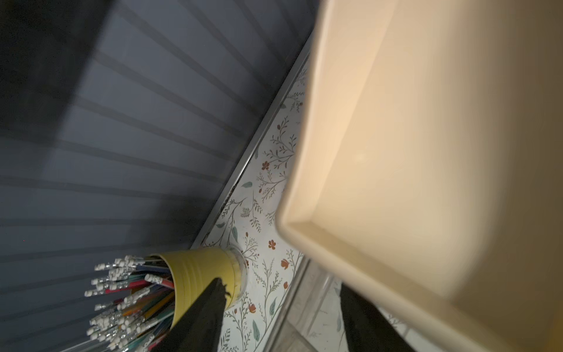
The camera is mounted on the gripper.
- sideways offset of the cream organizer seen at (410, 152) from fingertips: right: 5.2 centimeters
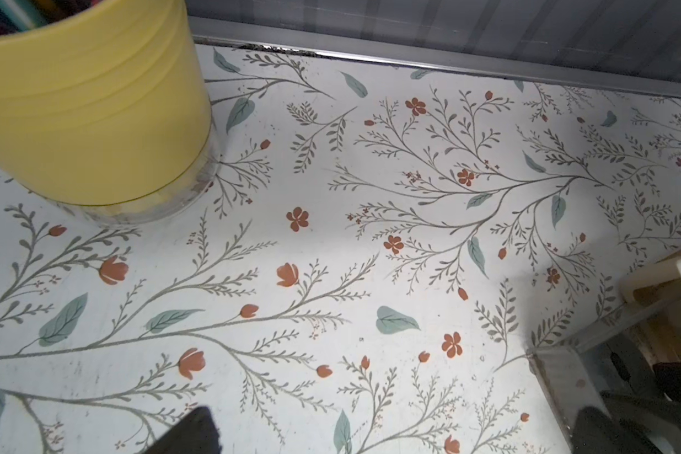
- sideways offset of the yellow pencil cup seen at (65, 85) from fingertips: left: 11.4 centimeters
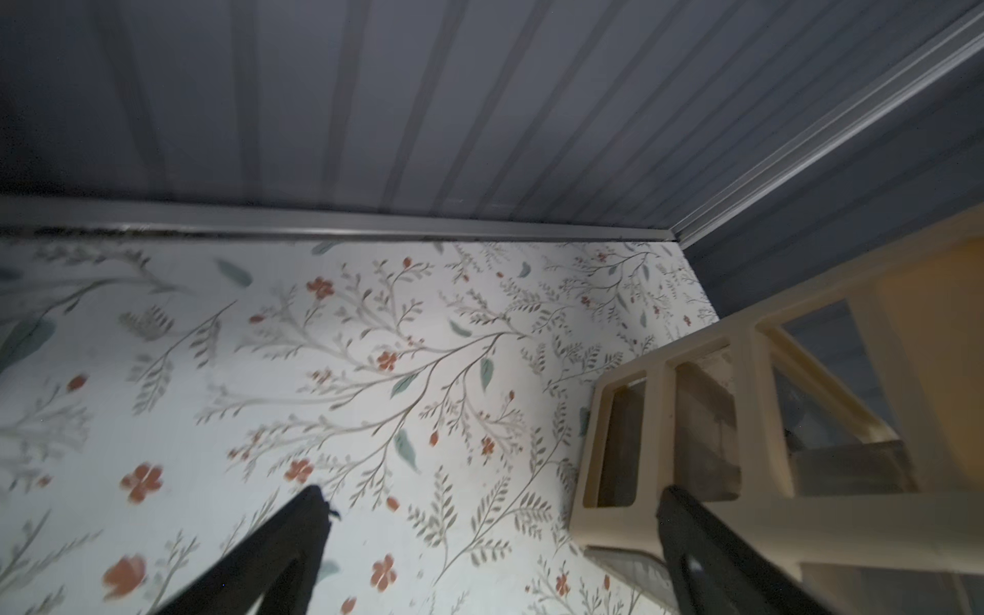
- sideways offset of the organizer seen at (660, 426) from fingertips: right: 13.0 centimeters
